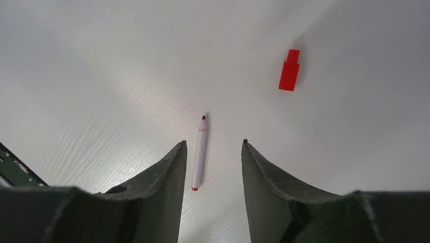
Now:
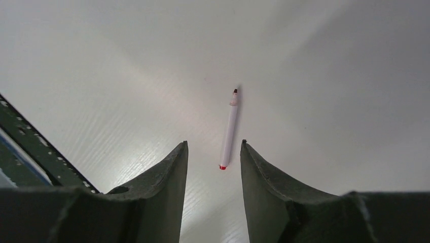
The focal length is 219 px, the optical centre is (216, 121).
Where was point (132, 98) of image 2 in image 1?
[114, 126]
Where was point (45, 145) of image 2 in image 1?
[25, 171]
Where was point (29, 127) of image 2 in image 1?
[8, 154]
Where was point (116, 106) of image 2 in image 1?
[98, 133]
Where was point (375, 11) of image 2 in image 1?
[336, 49]
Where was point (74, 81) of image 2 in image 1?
[55, 109]
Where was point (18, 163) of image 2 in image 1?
out of view
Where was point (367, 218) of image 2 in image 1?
on the gripper
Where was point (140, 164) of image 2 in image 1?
hidden
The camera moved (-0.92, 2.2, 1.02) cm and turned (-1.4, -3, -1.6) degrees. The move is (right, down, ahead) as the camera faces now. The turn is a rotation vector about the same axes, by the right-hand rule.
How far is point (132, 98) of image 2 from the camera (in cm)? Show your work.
Match in image 1: (114, 126)
Lens distortion: small
With the camera's turn undone = (114, 126) rotated by (1.4, 3, 1.6) degrees = (128, 118)
Disparity in y = 118 − 98 = 20 px
Pixels from centre = 118 − 121 = -3 px
Depth = (focal length × move down − pixels from centre × move ahead) / disparity = (219 × 2.2 − (-3) × 1.02) / 20 = (481.8 − (-3.06)) / 20 = 484.86 / 20 = 24.2 cm
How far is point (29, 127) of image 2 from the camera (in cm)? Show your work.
Match in image 1: (8, 154)
Lens distortion: small
With the camera's turn undone = (8, 154) rotated by (1.4, 3, 1.6) degrees = (29, 142)
Disparity in y = 142 − 127 = 15 px
Pixels from centre = 142 − 121 = 21 px
Depth = (focal length × move down − pixels from centre × move ahead) / disparity = (219 × 2.2 − 21 × 1.02) / 15 = (481.8 − 21.42) / 15 = 460.38 / 15 = 30.7 cm
